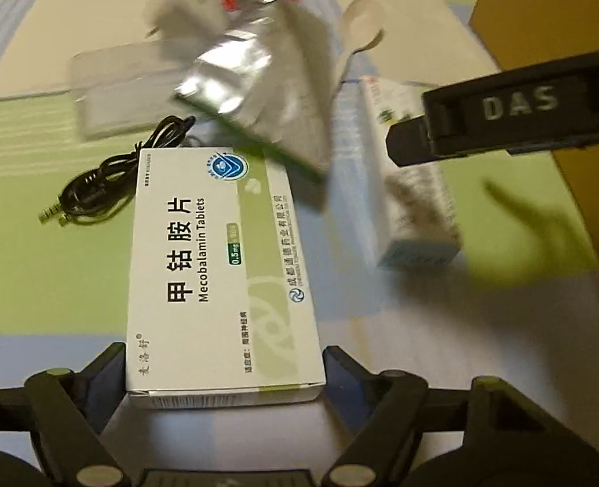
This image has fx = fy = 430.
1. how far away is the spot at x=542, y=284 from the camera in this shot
Depth: 23.8 centimetres.
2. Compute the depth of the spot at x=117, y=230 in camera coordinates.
20.2 centimetres or so.
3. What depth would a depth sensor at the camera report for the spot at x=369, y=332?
Estimated at 20.0 centimetres.
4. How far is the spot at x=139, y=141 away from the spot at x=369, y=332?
About 16.5 centimetres.
